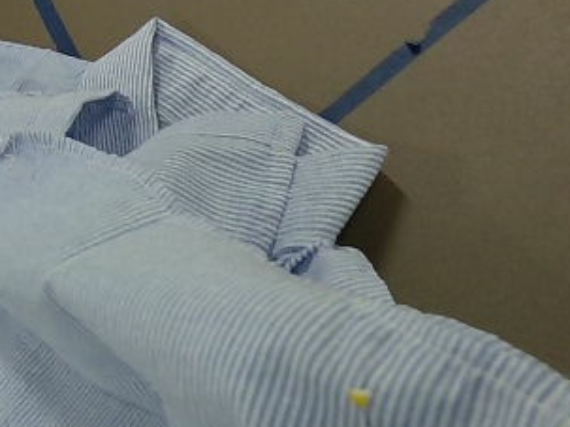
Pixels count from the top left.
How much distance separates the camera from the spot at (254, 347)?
Looks like 8.0 inches.
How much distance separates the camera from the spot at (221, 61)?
Looks like 15.4 inches.
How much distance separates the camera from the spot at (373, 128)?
Looks like 13.4 inches.
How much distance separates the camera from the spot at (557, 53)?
Looks like 12.5 inches.
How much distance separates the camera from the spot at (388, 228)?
Looks like 12.6 inches.
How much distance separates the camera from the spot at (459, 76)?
Looks like 13.1 inches.
